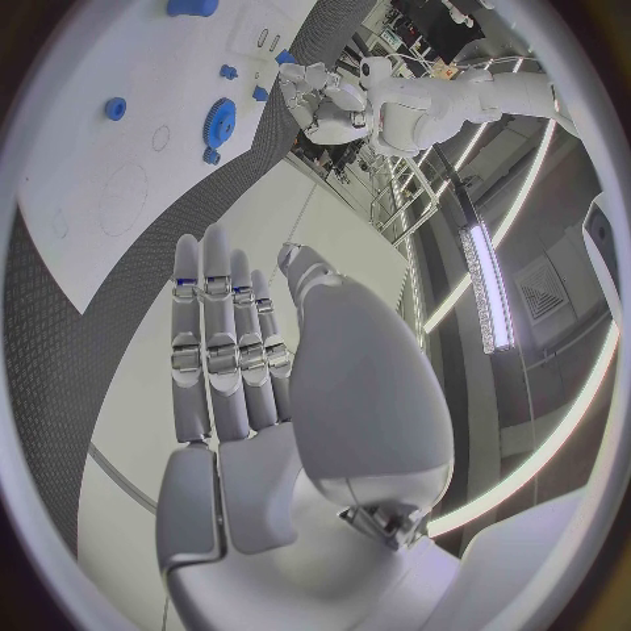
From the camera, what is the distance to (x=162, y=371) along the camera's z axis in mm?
749

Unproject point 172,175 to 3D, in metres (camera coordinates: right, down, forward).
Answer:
(-0.181, -0.149, 0.164)

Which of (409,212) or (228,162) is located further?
(409,212)

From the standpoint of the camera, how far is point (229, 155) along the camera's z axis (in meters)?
0.275

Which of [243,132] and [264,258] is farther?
[264,258]

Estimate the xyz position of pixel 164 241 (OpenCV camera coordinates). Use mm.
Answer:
(-244, -101, 230)

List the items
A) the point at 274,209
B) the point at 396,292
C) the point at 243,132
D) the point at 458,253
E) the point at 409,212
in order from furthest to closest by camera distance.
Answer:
1. the point at 409,212
2. the point at 458,253
3. the point at 396,292
4. the point at 274,209
5. the point at 243,132

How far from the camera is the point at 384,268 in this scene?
4.823 ft

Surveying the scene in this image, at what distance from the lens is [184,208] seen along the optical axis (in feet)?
0.796

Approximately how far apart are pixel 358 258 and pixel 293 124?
104.2 cm

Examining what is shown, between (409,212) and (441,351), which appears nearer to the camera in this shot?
(441,351)

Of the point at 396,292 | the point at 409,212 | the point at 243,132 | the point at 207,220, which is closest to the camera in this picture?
the point at 243,132

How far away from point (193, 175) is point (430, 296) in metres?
2.832

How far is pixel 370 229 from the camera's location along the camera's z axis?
1.379 m

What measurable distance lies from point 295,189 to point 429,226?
2.558m

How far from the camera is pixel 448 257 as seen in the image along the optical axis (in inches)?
82.23

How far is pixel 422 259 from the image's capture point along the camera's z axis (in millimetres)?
2520

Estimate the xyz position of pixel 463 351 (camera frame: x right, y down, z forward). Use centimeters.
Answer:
(190.2, 35.8, 170.1)

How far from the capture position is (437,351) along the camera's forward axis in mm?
2050

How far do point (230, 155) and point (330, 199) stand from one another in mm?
1162

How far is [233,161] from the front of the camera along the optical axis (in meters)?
0.306

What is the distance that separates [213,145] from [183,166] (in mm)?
51

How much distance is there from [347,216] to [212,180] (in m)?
1.247
